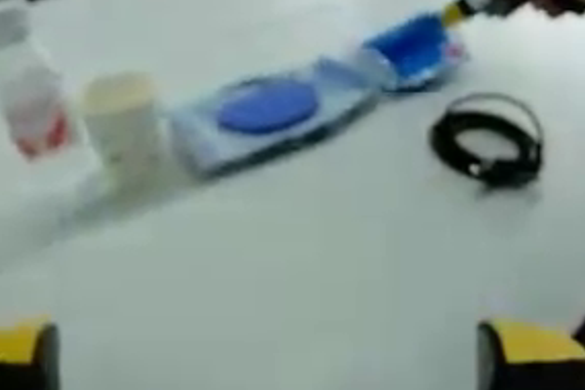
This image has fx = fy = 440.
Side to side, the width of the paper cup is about 56 mm.
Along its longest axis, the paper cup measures 96 mm.
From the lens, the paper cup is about 316 mm away.
